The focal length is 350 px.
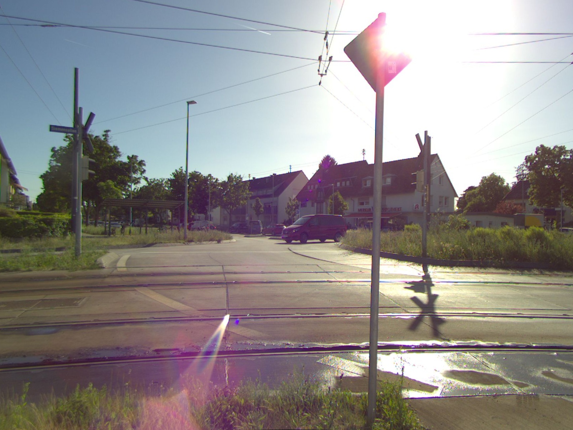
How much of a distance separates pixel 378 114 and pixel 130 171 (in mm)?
47418

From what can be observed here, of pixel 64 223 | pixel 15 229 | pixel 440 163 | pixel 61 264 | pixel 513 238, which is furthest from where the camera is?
pixel 440 163

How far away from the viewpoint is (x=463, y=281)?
8.32 meters

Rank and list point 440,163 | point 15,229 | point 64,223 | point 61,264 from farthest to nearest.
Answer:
point 440,163
point 64,223
point 15,229
point 61,264

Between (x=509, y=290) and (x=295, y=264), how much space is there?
5683 millimetres

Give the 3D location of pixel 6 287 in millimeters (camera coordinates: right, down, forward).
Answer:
(-5539, 1377, 7081)

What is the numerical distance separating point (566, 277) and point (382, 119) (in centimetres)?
932

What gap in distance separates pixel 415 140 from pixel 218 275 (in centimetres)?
904

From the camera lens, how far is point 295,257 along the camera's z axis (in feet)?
40.0

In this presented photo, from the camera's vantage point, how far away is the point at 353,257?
12.3m

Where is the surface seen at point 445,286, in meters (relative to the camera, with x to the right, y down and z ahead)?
(3.44, 1.49, 7.54)

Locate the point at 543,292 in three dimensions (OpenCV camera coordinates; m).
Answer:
(5.34, 1.55, 7.21)

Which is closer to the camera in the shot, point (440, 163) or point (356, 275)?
point (356, 275)

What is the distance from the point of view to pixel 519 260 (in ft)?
37.8

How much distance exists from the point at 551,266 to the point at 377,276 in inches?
251

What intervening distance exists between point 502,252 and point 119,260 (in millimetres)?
12590

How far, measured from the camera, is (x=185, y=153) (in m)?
22.7

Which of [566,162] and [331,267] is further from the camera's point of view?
[566,162]

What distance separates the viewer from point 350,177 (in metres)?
56.3

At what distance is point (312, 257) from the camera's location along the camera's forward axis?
1260 cm

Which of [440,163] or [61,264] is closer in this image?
[61,264]

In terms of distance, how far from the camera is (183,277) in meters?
8.38

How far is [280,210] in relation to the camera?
7137 centimetres
